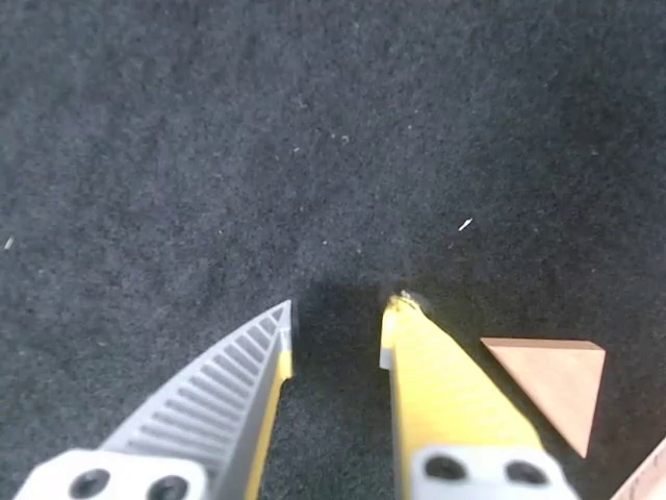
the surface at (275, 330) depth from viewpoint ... 114 millimeters
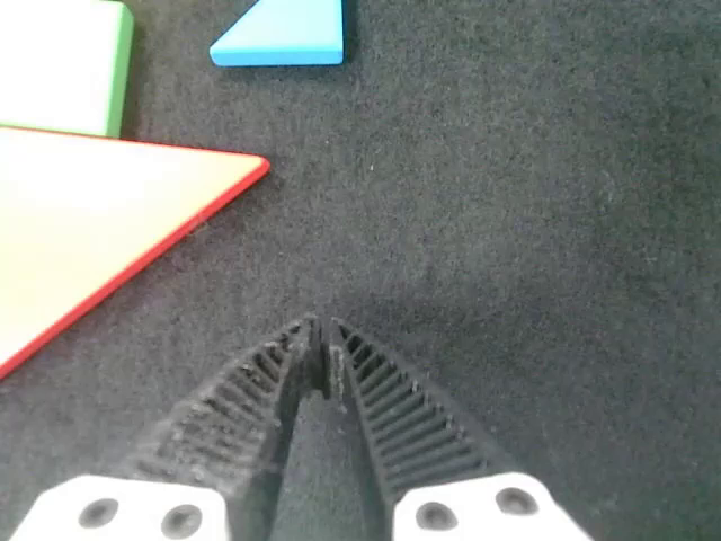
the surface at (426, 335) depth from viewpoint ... 143 millimeters
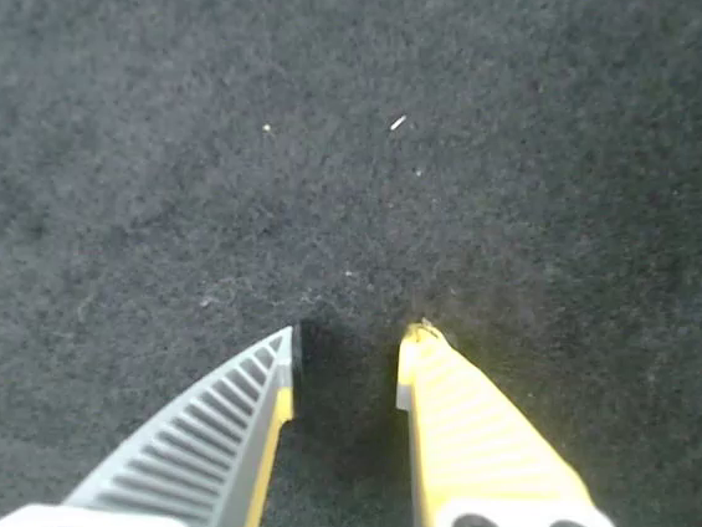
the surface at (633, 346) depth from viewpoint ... 121 millimeters
